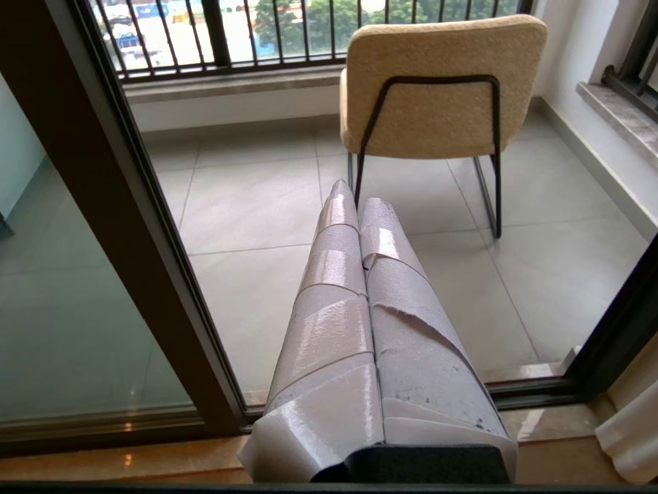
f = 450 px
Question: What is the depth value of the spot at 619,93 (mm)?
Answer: The spot at 619,93 sits about 1810mm away.

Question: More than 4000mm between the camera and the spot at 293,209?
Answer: No.

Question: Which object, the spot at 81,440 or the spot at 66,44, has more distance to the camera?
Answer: I'd go with the spot at 81,440.

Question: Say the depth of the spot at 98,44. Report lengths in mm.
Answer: Approximately 431mm.

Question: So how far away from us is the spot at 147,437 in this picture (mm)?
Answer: It's 1053mm away.

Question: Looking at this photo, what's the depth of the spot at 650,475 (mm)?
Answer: The depth is 901mm.

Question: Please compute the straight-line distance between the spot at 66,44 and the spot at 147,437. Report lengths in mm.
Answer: Around 953mm.

